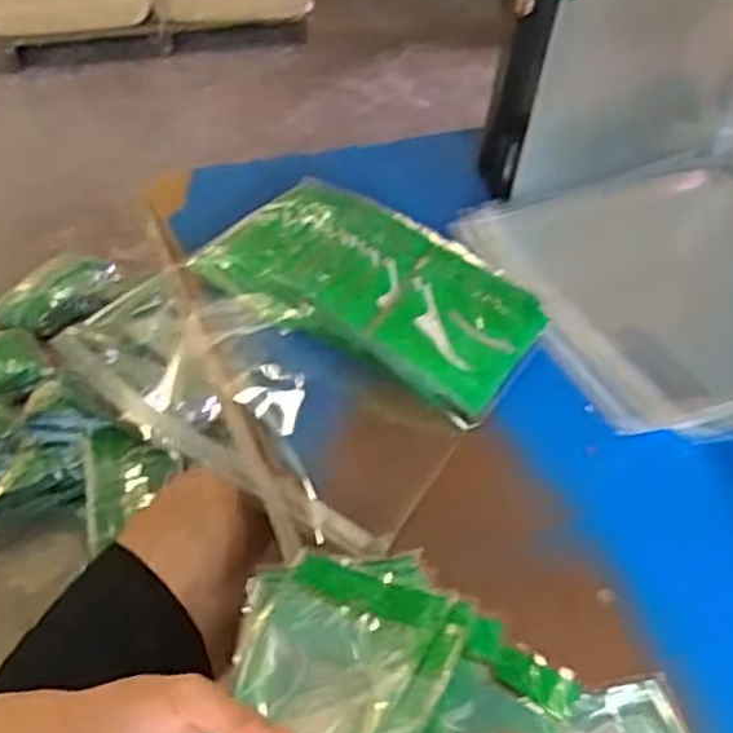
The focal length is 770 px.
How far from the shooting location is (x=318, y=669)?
429mm

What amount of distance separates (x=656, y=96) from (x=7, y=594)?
122.4cm

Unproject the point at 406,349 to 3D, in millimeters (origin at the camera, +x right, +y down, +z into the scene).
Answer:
(32, -13, 605)

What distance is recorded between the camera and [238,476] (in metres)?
0.568

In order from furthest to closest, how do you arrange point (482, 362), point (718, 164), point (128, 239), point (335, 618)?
point (128, 239) → point (718, 164) → point (482, 362) → point (335, 618)

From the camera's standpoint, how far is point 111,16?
2.516 meters

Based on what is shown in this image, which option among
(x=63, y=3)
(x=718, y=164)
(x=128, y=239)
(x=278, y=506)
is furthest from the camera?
(x=63, y=3)

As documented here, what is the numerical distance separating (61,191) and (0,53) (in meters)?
0.797

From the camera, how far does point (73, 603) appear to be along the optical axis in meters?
0.586

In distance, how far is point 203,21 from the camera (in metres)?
2.572

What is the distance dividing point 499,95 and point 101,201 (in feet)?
5.199

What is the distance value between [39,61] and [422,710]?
274.2cm

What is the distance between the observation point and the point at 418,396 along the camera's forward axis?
61.1 cm

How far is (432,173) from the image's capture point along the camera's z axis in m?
0.838

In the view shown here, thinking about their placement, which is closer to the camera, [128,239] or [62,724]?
[62,724]

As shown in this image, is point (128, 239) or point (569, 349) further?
point (128, 239)

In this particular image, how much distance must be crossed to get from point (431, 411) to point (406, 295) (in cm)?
10.0

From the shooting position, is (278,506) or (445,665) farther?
(278,506)

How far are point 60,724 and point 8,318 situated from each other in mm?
1462

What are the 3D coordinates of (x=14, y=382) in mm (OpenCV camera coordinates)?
(-695, 30, 1537)

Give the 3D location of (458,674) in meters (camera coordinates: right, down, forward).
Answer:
(0.051, 0.170, 0.429)

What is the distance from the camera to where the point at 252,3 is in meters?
2.512

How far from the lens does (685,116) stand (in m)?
0.877
